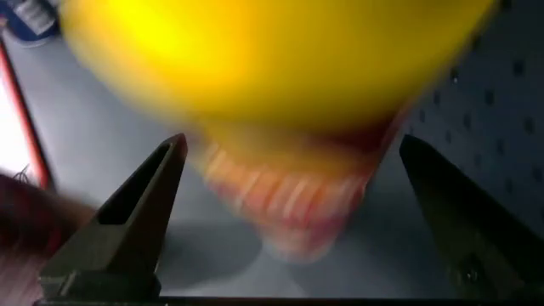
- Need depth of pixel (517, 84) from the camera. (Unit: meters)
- It's about 0.161 meters away.
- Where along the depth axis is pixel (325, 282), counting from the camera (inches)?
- Estimated at 8.2 inches.
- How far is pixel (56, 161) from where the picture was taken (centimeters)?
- Approximately 27.6 centimeters.
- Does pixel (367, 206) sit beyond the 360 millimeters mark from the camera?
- no
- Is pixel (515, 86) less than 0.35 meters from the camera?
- yes
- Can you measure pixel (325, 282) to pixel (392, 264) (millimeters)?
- I get 53 millimeters.
